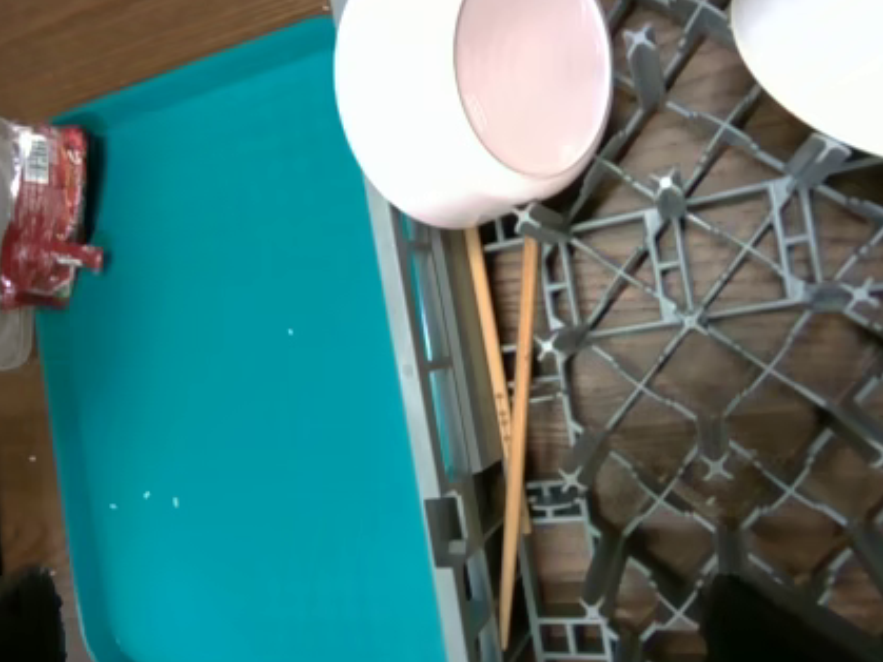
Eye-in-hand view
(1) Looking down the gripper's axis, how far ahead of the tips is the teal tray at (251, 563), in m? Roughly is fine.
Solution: 0.27 metres
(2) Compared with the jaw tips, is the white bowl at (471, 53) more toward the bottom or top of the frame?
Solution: top
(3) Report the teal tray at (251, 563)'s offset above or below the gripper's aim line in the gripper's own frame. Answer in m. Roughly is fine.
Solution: down: 0.24 metres
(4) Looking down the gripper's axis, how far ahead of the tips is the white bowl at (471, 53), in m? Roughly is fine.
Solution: 0.19 metres
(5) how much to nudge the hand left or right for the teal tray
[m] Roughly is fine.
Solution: left: 0.09 metres
